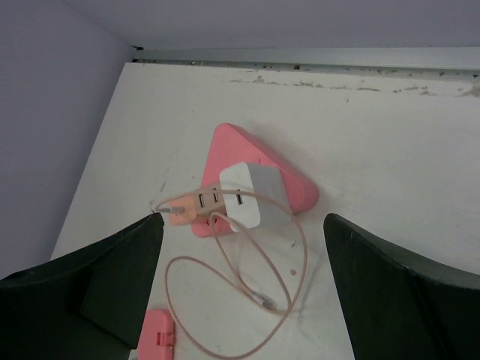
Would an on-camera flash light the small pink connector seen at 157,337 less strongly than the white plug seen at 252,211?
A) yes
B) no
A
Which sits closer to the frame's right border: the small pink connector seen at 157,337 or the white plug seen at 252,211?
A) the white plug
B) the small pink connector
A
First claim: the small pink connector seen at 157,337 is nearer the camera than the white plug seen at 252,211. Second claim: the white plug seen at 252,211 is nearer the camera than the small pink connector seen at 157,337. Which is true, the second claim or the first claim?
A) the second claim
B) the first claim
A
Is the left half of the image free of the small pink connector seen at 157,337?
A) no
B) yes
A
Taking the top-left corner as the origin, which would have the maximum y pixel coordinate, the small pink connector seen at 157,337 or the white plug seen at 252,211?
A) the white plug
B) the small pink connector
B
